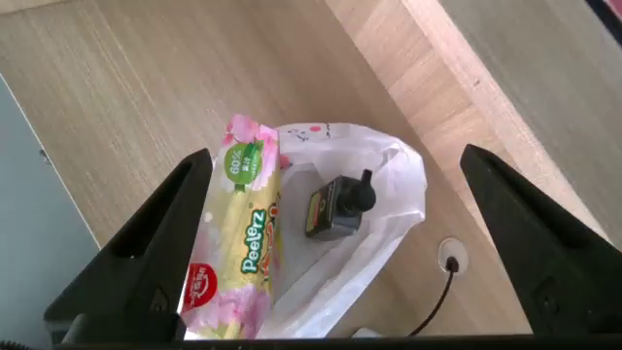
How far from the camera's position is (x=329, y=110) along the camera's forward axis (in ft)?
1.35

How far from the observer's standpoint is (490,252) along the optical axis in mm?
341

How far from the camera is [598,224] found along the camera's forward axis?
227 mm
